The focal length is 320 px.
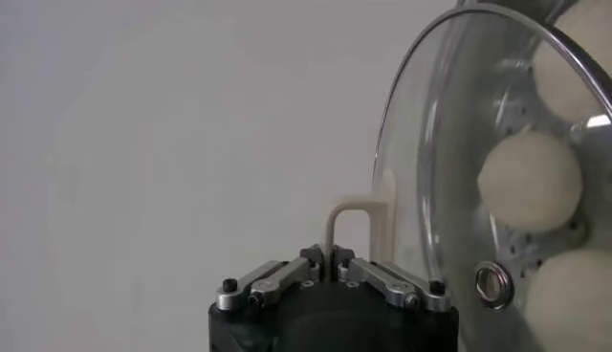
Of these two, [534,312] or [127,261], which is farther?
[127,261]

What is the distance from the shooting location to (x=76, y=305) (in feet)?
1.734

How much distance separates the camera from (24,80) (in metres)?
0.510

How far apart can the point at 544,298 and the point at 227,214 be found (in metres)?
0.427

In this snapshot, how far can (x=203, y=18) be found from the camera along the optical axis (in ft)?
1.627

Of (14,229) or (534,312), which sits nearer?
(534,312)

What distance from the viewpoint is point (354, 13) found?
497 mm

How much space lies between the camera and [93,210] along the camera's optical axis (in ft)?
1.706

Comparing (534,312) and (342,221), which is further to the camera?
(342,221)

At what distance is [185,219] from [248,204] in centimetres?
10.8

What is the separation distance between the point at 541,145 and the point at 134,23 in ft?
1.885

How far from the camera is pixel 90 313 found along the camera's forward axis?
52.9 centimetres

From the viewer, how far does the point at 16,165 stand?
51.8 cm

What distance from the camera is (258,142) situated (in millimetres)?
506

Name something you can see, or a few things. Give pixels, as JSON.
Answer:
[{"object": "glass lid", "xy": [431, 181]}, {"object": "glass we saw baozi", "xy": [532, 180]}]

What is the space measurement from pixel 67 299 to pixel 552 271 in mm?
669

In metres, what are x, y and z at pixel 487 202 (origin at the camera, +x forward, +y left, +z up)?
(0.250, -0.143, -0.020)

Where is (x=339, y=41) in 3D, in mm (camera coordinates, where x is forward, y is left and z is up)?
(498, -51, 215)
